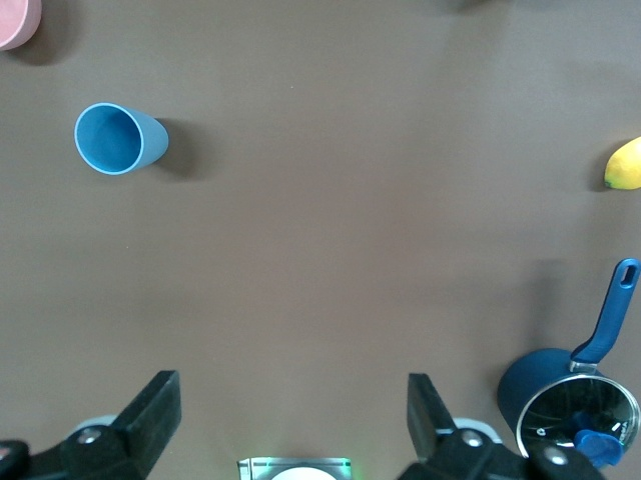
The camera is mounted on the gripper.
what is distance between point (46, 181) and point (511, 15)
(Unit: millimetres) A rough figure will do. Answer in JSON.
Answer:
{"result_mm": 674}
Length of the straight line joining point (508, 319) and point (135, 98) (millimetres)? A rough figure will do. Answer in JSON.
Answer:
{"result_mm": 633}
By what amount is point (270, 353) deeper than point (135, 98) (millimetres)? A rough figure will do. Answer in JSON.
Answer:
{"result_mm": 97}
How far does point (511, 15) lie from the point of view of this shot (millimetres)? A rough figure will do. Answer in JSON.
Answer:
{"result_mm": 490}
